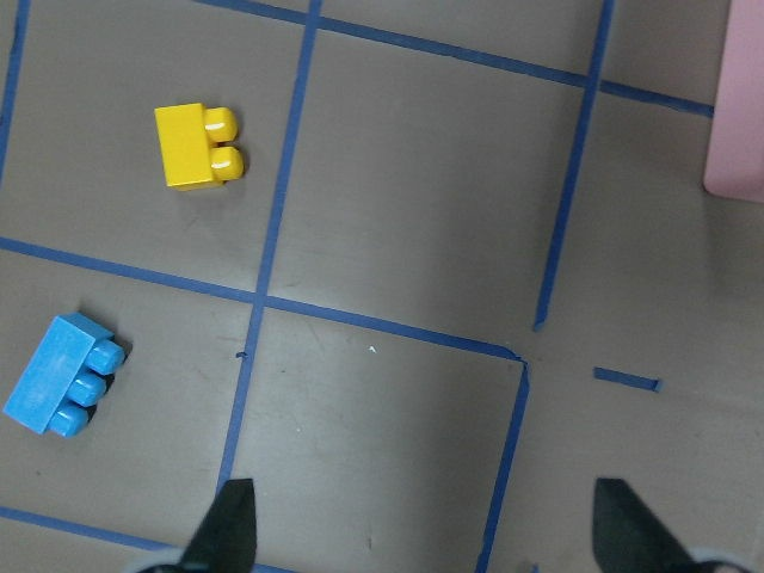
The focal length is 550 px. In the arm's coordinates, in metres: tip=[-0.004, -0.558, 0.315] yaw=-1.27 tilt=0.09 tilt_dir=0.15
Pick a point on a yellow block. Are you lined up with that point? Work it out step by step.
Yellow block: at (192, 130)
Spot straight below the gripper: (398, 345)
Offset right in the picture ~ -0.161 m
Offset up in the picture ~ 0.180 m
Picture right, in the arm's axes = (cos(yaw), sin(yaw)) = (cos(-1.27), sin(-1.27)) = (0.296, -0.955)
Picture up, in the arm's axes = (-sin(yaw), cos(yaw)) = (0.955, 0.296)
Move = offset right * picture right + offset up * picture up = -0.161 * (0.296, -0.955) + 0.180 * (0.955, 0.296) = (0.124, 0.207) m
New position = tip + move = (-0.004, -0.558) + (0.124, 0.207) = (0.120, -0.351) m
Length of the move = sqrt(0.124**2 + 0.207**2) = 0.241 m
Lined up (within 0.02 m)? 0.241 >= 0.02, so no
